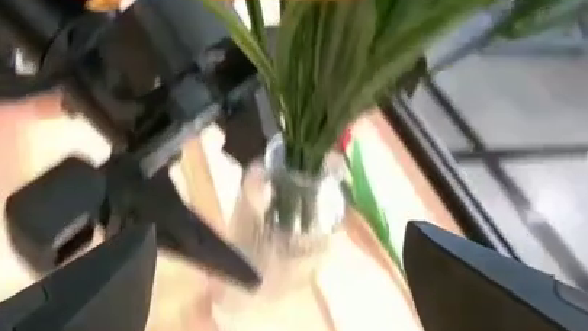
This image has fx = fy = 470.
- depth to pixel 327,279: 32cm
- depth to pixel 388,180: 41cm
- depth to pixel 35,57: 23cm
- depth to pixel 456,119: 201cm
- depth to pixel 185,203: 21cm
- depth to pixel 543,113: 218cm
